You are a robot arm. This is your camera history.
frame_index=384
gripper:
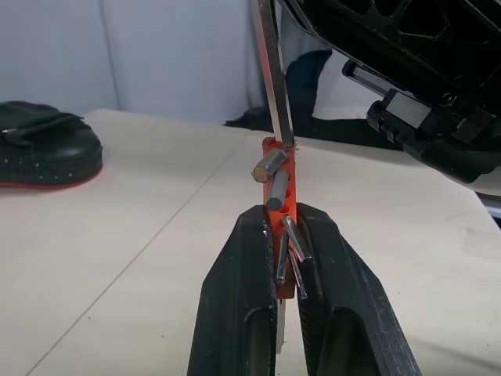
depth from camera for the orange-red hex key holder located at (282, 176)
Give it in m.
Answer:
0.086
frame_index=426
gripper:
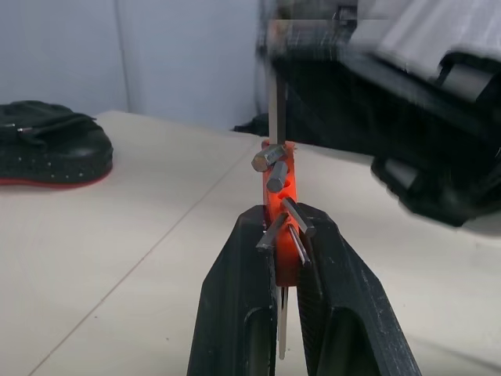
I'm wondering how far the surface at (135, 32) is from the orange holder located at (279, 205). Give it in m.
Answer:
0.981
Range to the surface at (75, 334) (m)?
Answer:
0.232
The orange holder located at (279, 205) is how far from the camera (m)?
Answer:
0.084
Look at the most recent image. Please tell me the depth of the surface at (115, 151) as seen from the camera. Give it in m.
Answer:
0.541
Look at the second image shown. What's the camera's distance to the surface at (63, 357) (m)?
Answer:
0.216
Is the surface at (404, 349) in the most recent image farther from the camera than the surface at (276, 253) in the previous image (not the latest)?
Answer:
No
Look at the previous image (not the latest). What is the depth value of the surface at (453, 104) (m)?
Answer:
0.088
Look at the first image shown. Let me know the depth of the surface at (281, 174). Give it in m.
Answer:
0.087
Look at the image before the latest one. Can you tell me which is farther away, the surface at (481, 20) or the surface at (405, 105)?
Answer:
surface at (405, 105)
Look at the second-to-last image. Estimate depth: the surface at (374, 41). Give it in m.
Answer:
0.076
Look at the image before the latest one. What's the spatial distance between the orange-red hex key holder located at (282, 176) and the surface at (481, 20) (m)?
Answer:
0.060
